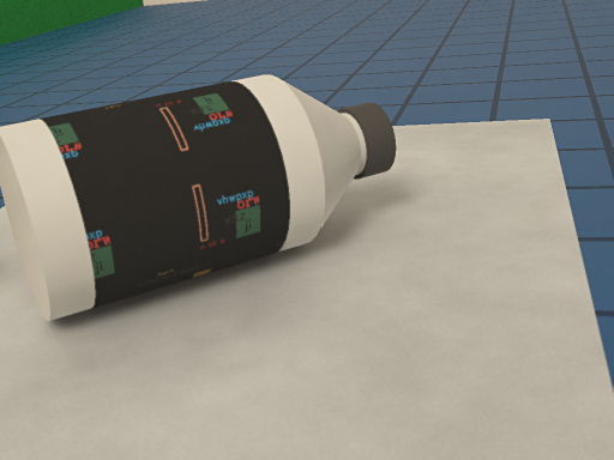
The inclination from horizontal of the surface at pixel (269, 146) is 64°.
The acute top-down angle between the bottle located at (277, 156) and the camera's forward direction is 64°.
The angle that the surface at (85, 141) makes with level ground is 34°.
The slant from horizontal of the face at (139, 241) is 83°.
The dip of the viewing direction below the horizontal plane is 21°.
